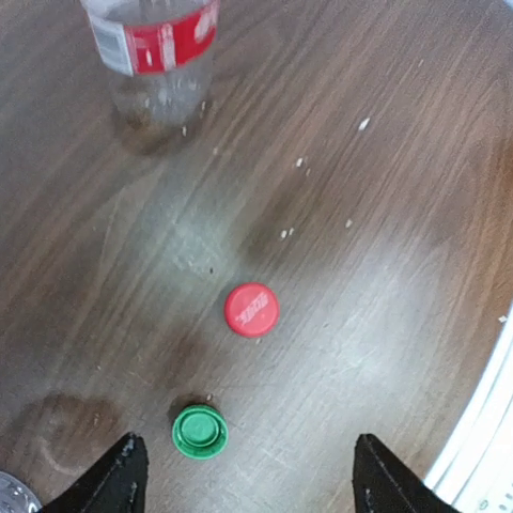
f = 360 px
### How far in the gripper's pointing direction does the green cap at (200, 432) lie beyond the fingertips? No need to be exact.
0.07 m.

### Determine the axial distance between the fingertips and the red cap at (251, 310). No need to be exact.
0.10 m.

### Gripper aimed at the red cap at (251, 310), within 0.03 m?
Yes.

### Relative to where the hand is now, is the green cap at (200, 432) left or right?
Left.

